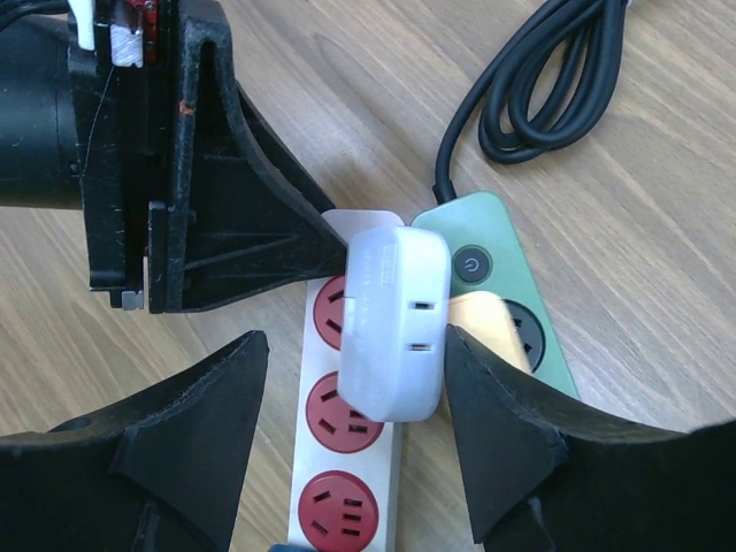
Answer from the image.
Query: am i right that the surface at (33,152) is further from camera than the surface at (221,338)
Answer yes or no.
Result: No
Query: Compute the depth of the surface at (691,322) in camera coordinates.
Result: Seen from the camera, the surface at (691,322) lies at a depth of 20.5 cm.
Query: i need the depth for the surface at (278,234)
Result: The camera is separated from the surface at (278,234) by 17.2 cm.
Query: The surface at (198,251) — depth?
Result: The surface at (198,251) is at a depth of 15.6 cm.
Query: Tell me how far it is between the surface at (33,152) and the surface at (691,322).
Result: The estimated distance from the surface at (691,322) to the surface at (33,152) is 25.7 cm.
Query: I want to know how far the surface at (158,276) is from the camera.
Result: The surface at (158,276) lies at roughly 14.7 cm from the camera.
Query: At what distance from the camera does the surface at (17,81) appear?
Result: The distance between the camera and the surface at (17,81) comes out to 11.6 cm.
